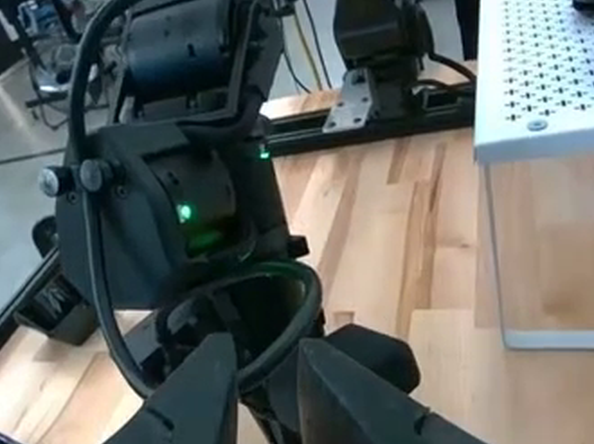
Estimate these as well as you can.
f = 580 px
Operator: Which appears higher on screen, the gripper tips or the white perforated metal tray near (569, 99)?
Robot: The white perforated metal tray near (569, 99) is higher in the picture.
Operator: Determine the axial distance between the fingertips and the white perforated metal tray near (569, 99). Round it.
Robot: The forward distance from the fingertips along the gripper's axis to the white perforated metal tray is 22 centimetres.
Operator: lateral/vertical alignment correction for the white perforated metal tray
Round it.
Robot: Before approaching the white perforated metal tray, the arm must first move 17 centimetres right and 3 centimetres up.
